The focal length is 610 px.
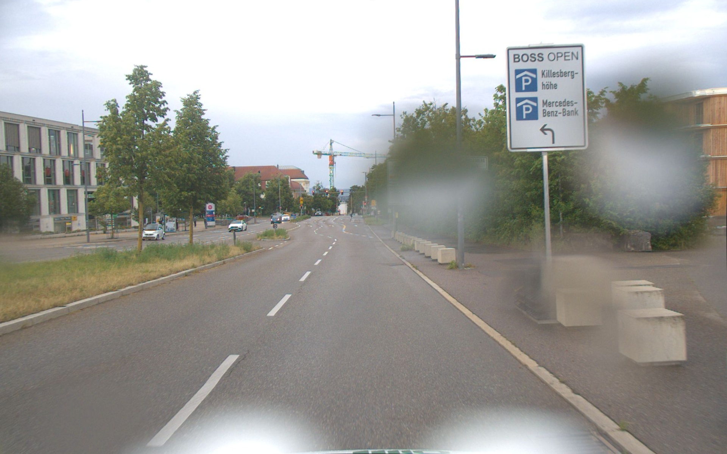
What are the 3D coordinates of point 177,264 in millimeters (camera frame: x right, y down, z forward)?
(-5797, 1185, 18485)

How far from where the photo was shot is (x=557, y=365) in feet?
21.8

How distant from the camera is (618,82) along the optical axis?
26.5m

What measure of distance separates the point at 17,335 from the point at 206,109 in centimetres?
2212

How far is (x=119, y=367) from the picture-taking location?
21.6 feet

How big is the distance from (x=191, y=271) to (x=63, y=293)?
557 cm

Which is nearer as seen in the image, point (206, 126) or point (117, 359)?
point (117, 359)

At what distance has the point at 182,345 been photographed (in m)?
7.77

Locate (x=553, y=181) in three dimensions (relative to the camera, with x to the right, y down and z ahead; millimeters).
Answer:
(7210, -1554, 24039)

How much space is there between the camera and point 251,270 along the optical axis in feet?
61.6

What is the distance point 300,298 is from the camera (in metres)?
12.3

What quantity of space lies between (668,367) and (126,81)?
20.4 m

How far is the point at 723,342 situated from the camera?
7.26 meters

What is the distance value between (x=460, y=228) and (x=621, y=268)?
23.0m

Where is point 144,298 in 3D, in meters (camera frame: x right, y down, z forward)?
(-4.57, 1.45, 12.43)

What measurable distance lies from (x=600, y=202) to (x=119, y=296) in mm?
17636

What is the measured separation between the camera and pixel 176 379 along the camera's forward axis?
6.05 meters

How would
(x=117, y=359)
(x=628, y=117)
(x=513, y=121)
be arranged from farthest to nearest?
(x=628, y=117) > (x=513, y=121) > (x=117, y=359)

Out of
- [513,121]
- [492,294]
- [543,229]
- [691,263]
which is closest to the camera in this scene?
[513,121]

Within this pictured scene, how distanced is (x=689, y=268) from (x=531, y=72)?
915 centimetres

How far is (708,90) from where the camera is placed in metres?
64.7

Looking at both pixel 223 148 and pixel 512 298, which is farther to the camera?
pixel 223 148

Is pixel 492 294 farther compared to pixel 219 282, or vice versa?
pixel 219 282
